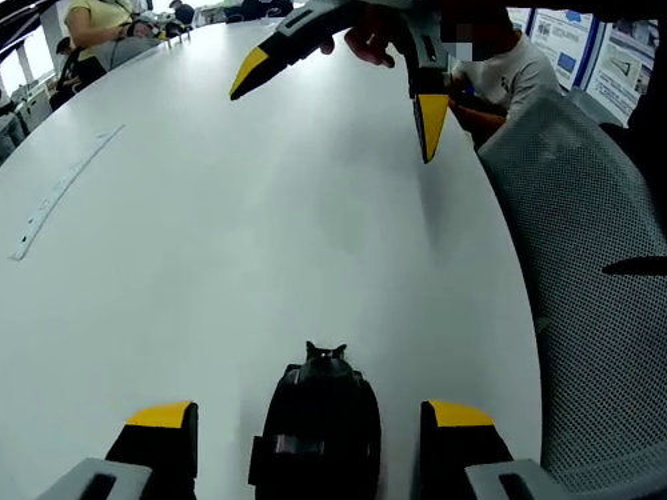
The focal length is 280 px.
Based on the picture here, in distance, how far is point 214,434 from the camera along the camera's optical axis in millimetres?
143

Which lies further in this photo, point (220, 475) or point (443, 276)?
point (443, 276)

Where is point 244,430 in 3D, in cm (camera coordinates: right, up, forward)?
(-5.7, -11.6, 14.8)

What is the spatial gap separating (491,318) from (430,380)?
0.269 feet

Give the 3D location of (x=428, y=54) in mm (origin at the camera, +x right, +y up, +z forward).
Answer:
(69, 141, 157)

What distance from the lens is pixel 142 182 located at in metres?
0.28

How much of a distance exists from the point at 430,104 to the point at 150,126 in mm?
437

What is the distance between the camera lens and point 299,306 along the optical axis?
20.4 centimetres

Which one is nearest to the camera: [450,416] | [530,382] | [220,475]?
[450,416]

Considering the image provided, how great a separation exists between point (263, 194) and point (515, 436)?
0.32m

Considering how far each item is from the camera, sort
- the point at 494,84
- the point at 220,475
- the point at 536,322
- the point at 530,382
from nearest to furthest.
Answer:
the point at 220,475, the point at 530,382, the point at 536,322, the point at 494,84

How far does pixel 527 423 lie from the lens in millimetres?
158

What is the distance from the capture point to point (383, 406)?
167 mm

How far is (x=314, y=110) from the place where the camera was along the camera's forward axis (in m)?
0.39

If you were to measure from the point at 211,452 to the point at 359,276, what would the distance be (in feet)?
0.56

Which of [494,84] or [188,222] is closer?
[188,222]

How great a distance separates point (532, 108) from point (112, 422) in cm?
53.5

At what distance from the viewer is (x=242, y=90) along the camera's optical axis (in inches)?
7.86

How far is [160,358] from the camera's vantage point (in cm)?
16.7

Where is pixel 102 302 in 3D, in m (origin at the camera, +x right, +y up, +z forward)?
(-0.205, -0.041, 0.185)

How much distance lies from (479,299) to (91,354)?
336mm

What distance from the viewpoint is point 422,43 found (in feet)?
0.51

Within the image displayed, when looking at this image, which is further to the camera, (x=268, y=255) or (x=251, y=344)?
(x=268, y=255)
